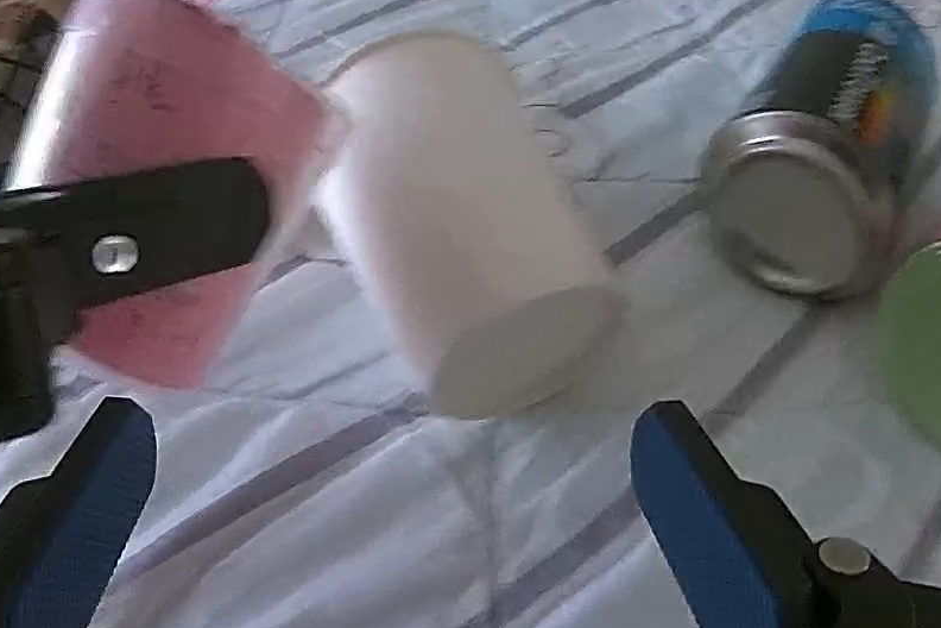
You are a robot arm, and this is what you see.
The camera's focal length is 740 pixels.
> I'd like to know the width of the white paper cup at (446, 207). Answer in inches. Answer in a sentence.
Side to side, the width of the white paper cup at (446, 207) is about 2.1 in.
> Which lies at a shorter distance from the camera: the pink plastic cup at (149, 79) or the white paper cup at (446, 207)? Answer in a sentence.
In the comparison between the pink plastic cup at (149, 79) and the white paper cup at (446, 207), the closer to the camera is the pink plastic cup.
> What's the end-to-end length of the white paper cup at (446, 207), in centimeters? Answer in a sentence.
The estimate for the length of the white paper cup at (446, 207) is 10.1 cm.
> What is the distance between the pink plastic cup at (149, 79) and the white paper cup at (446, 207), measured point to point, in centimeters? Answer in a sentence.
Measured in 3D, the distance from the pink plastic cup at (149, 79) to the white paper cup at (446, 207) is 7.3 cm.
